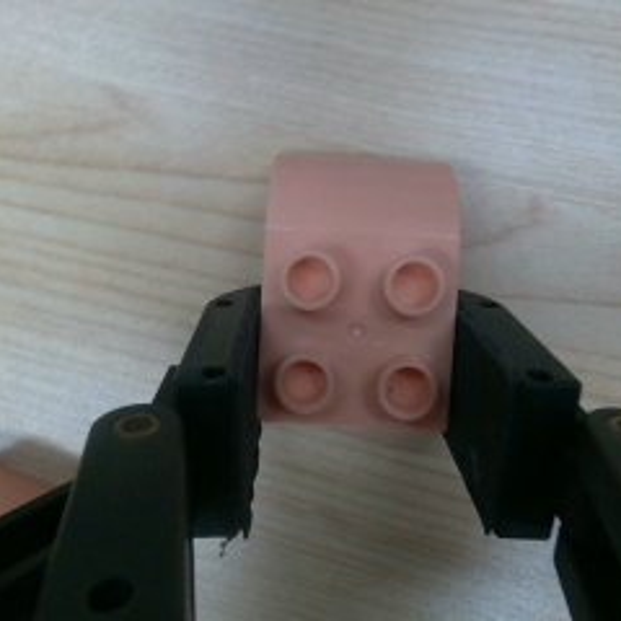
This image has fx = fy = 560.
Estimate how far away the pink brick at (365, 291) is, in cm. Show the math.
Actual size ~ 2.9 cm
Edges: (262, 286), (456, 296)
Size in pixels = sqrt((456 - 262)**2 + (296 - 286)**2) = 194 px
Depth = focal length * actual size / size in pixels = 560 * 2.9 / 194 = 8.4 cm
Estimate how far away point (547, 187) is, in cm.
10.8
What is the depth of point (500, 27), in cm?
10.7
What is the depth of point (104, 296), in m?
0.113
